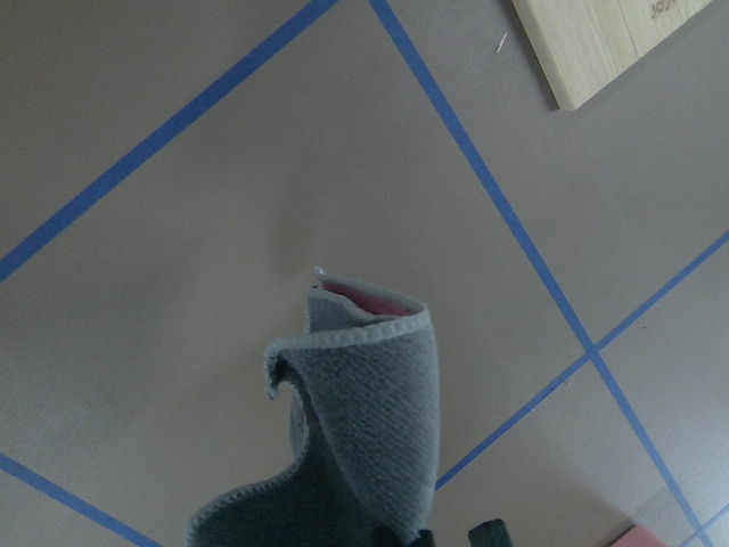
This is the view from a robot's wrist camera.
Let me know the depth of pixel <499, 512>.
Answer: The camera is separated from pixel <499, 512> by 554 millimeters.
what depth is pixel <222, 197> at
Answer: The camera sees pixel <222, 197> at a depth of 348 millimeters.
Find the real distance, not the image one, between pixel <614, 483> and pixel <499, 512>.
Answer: A string stretched from pixel <614, 483> to pixel <499, 512> would measure 151 millimeters.
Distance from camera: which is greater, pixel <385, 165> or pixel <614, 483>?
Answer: For pixel <385, 165> versus pixel <614, 483>, the deeper object is pixel <614, 483>.
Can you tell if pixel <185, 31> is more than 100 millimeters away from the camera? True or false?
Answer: True.
